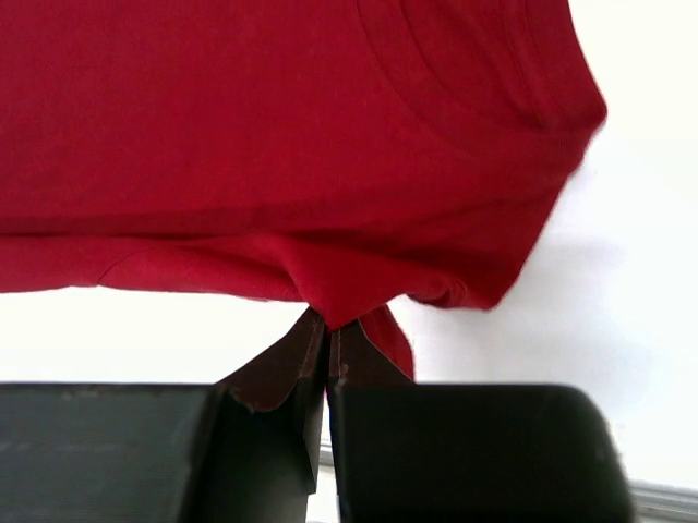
### Along the viewing direction, how far away is point (276, 159)?
25.1 centimetres

### Along the viewing direction, how far away is point (4, 111)?
28.9 centimetres

### Along the viewing direction, how far away is point (646, 189)?
20.6 centimetres

### Along the viewing direction, how far away is point (528, 336)?
25.4 centimetres

### Along the viewing direction, how far away is point (196, 184)?
27.1 centimetres

### Along the viewing direction, how far away is point (19, 324)?
39.0 centimetres

### At what distance from the camera does point (100, 475) appear?
3.0 centimetres

